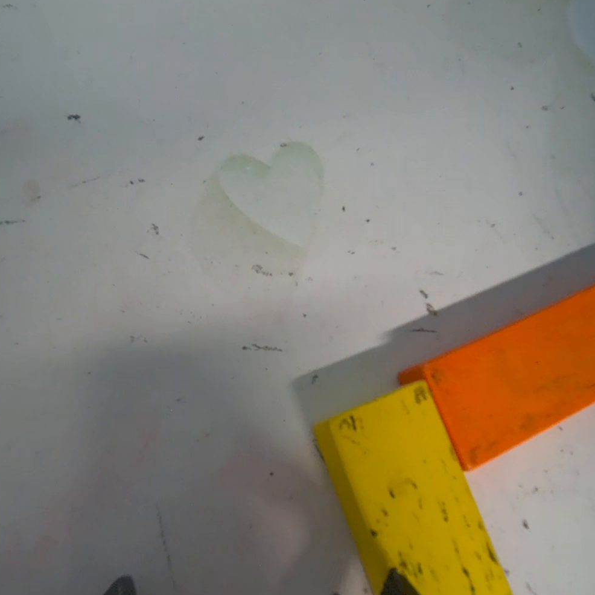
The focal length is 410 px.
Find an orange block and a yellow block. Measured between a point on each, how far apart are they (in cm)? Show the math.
Orange block: at (510, 383), depth ~ 10.6 cm
Yellow block: at (386, 446), depth ~ 9.6 cm
Gap across the image ~ 3.8 cm
Depth gap = 10.6 - 9.6 = 1.0 cm
Distance = sqrt(gap across the image**2 + depth gap**2) = sqrt(3.8**2 + 1.0**2) = 3.9 cm
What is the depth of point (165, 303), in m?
0.110
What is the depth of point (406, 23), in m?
0.141
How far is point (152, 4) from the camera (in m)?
0.126
